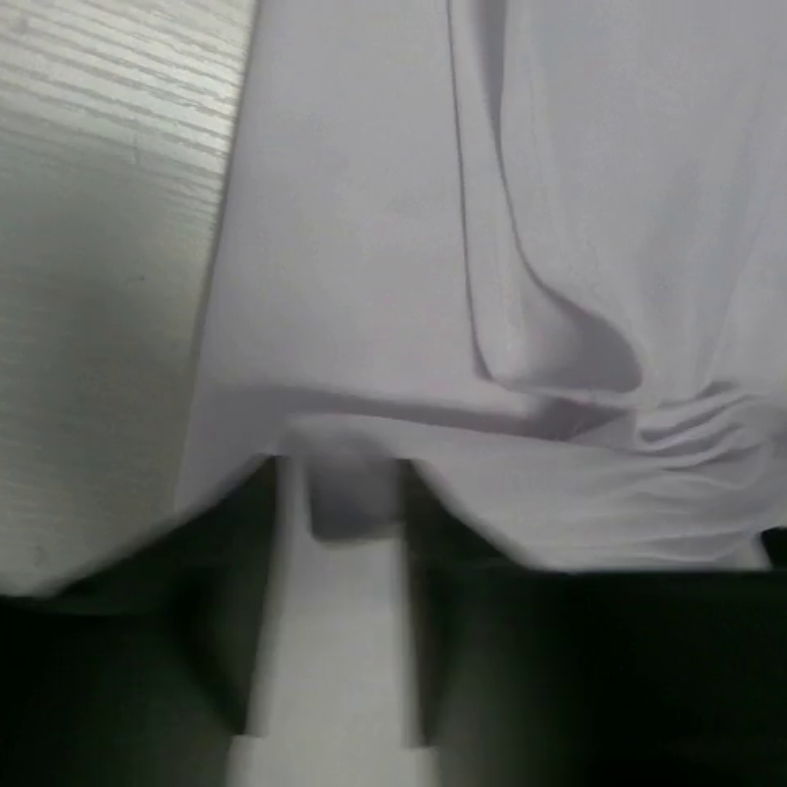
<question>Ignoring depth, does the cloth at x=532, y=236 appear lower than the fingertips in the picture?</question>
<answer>no</answer>
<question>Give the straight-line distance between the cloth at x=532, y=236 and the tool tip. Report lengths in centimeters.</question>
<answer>9.9 cm</answer>
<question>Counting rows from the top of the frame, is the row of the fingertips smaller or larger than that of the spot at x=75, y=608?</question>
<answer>smaller</answer>
